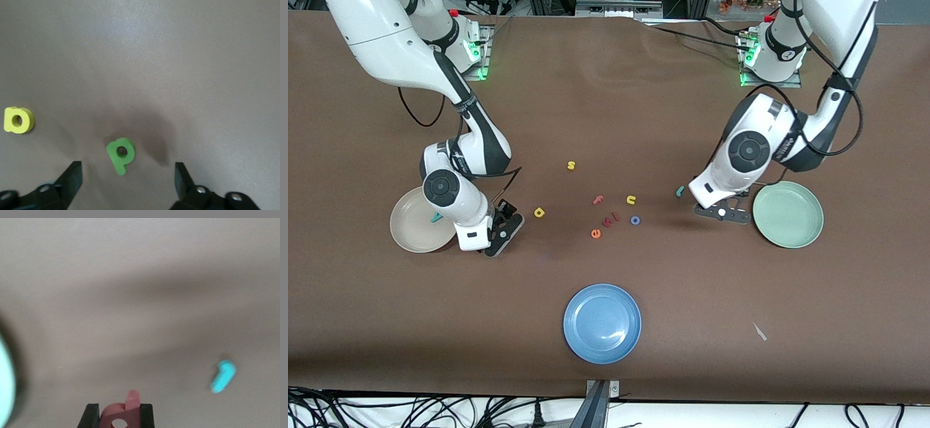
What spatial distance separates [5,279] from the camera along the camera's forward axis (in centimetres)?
24.7

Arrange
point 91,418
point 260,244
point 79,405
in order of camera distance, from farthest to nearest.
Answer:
1. point 79,405
2. point 260,244
3. point 91,418

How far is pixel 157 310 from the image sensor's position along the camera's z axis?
0.825ft

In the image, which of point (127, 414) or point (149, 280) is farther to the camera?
point (149, 280)

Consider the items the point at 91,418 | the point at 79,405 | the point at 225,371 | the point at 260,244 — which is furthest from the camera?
the point at 79,405

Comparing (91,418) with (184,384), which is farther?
(184,384)

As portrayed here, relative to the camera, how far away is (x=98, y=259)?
0.782 ft

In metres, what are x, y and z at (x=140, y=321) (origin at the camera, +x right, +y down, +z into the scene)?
(0.001, -0.001, 0.255)

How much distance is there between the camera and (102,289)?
24.7cm

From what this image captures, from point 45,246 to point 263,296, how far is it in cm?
20.6

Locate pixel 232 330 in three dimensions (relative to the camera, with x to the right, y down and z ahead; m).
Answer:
(0.089, 0.007, 0.255)

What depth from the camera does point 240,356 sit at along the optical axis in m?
0.263

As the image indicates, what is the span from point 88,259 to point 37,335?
94mm

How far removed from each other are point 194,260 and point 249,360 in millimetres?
115

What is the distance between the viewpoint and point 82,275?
24.4 centimetres

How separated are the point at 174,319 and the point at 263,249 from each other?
10.0cm

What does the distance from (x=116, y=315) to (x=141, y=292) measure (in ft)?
0.108

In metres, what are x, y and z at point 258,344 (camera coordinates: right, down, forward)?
(0.116, 0.021, 0.258)

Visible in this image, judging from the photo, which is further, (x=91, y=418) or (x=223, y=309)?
(x=223, y=309)

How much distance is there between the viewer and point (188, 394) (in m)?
0.278

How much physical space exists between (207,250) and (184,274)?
2.9 cm

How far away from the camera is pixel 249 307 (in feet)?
0.812

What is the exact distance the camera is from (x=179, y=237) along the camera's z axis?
0.230 meters
